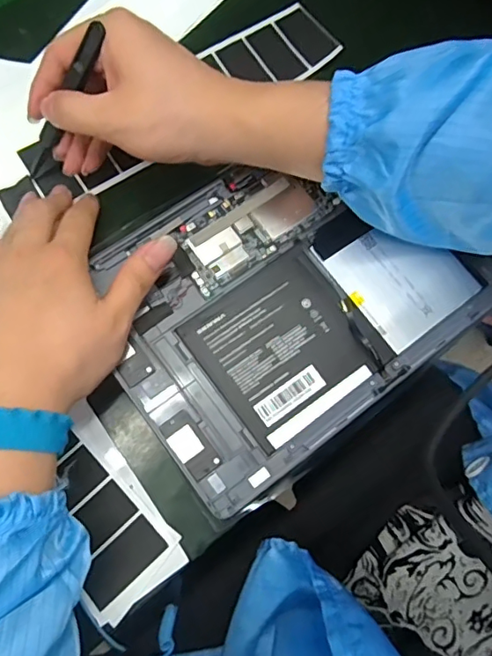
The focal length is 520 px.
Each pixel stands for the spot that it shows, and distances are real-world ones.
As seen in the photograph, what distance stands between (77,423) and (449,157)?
0.252m

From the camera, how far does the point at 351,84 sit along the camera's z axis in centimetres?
27.9

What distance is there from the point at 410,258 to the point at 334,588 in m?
0.206

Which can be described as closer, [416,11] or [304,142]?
[304,142]

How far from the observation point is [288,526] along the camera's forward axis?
52.6 centimetres

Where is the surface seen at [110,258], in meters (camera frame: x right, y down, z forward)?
(-0.082, -0.041, 0.311)

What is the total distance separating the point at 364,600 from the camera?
0.370 meters

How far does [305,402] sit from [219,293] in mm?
83

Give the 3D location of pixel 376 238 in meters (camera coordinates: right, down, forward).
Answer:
(0.081, -0.056, 0.333)

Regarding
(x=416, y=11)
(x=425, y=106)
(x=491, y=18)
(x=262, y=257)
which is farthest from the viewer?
(x=416, y=11)

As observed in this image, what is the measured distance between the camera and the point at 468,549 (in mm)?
333

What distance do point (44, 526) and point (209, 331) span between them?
5.34 inches

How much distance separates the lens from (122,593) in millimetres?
283

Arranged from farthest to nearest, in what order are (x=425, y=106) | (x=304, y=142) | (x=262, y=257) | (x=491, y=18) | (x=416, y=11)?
(x=416, y=11)
(x=491, y=18)
(x=262, y=257)
(x=304, y=142)
(x=425, y=106)

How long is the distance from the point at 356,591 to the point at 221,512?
0.166m

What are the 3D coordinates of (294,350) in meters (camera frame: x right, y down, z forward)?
(0.028, 0.014, 0.308)

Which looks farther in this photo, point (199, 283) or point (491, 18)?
point (491, 18)

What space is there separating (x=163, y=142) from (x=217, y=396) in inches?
5.71

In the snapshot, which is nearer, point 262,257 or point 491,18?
point 262,257

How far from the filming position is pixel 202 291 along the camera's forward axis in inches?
12.31

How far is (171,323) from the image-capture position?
12.03 inches

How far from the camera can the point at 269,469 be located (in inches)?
11.38

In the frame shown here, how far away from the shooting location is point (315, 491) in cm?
54.1
